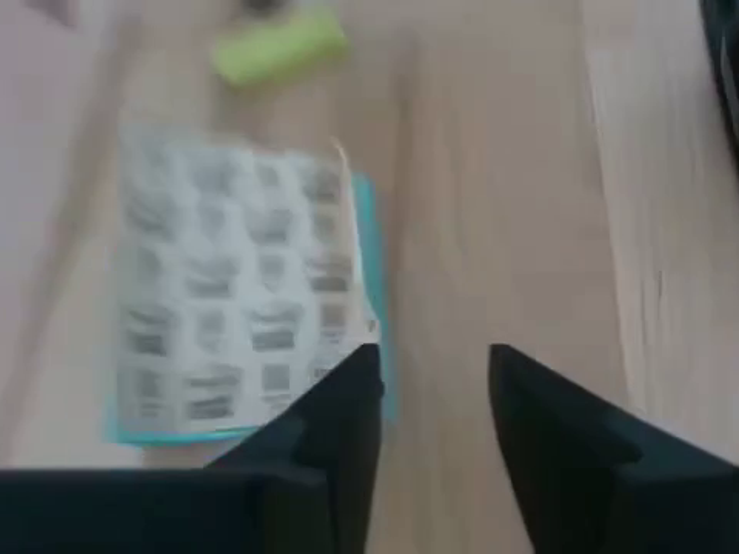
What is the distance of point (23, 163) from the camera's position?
0.18m

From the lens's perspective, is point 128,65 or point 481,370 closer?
point 481,370

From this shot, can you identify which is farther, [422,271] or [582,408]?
[422,271]

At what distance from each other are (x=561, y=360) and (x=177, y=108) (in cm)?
16.0

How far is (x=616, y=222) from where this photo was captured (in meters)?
0.15

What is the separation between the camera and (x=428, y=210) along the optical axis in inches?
6.39

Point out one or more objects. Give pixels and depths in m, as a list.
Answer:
- table [433, 391]: 0.142 m

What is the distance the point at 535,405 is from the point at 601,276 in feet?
0.28

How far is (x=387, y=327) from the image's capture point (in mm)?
148

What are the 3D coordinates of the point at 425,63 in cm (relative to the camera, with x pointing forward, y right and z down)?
(18.4, 2.1, -7.9)

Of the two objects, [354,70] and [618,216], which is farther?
[354,70]

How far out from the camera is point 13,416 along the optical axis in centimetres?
15.2

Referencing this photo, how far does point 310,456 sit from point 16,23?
0.24 metres

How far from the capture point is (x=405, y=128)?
0.572ft

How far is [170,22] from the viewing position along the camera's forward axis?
0.20 meters

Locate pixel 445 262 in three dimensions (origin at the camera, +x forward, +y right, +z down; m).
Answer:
(0.155, 0.024, -0.005)

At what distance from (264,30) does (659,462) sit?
0.20 metres

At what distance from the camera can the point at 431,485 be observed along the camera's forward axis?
0.438ft
